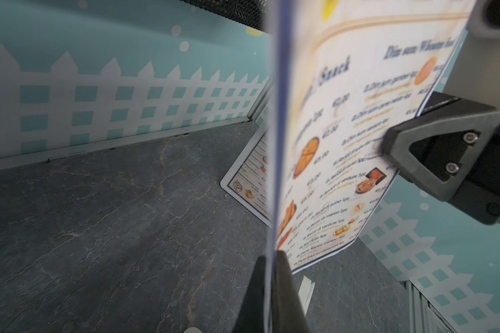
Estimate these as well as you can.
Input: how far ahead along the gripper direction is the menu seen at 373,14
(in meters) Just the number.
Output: 0.015
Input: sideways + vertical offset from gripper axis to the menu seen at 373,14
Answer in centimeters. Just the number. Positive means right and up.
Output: [3.2, 9.1]
